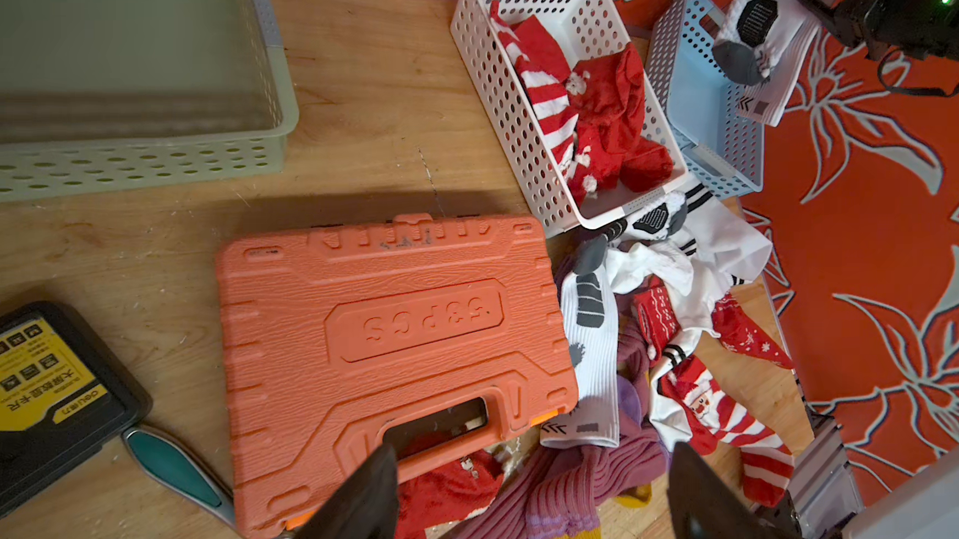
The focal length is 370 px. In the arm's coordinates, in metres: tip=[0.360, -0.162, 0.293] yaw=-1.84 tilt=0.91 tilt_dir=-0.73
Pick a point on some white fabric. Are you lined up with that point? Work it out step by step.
White fabric: at (588, 423)
Going straight down, the gripper lands at: (387, 410)
Offset right in the picture ≈ 0.198 m
Offset up in the picture ≈ -0.019 m
Picture right, in the arm's axes = (cos(yaw), sin(yaw)) = (cos(-1.84), sin(-1.84)) = (-0.266, -0.964)
Picture up, in the arm's axes = (-sin(yaw), cos(yaw)) = (0.964, -0.266)
Move = offset right × picture right + offset up × picture up = 0.198 × (-0.266, -0.964) + (-0.019) × (0.964, -0.266) = (-0.071, -0.186) m
Target = tip + move = (0.360, -0.162) + (-0.071, -0.186) = (0.289, -0.348) m
Distance to move = √((-0.071)² + (-0.186)²) = 0.199 m
Lined up (within 0.02 m)? 0.199 ≥ 0.02, so no
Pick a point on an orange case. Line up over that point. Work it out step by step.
Orange case: at (383, 323)
Going straight down, the gripper lands at: (387, 410)
Offset right in the picture ≈ -0.009 m
Offset up in the picture ≈ 0.059 m
Picture right, in the arm's axes = (cos(yaw), sin(yaw)) = (cos(-1.84), sin(-1.84)) = (-0.266, -0.964)
Picture up, in the arm's axes = (-sin(yaw), cos(yaw)) = (0.964, -0.266)
Move = offset right × picture right + offset up × picture up = -0.009 × (-0.266, -0.964) + 0.059 × (0.964, -0.266) = (0.059, -0.007) m
Target = tip + move = (0.360, -0.162) + (0.059, -0.007) = (0.419, -0.169) m
Distance to move = √(0.059² + (-0.007)²) = 0.059 m
Already lined up (within 0.02 m)? 0.059 ≥ 0.02, so no
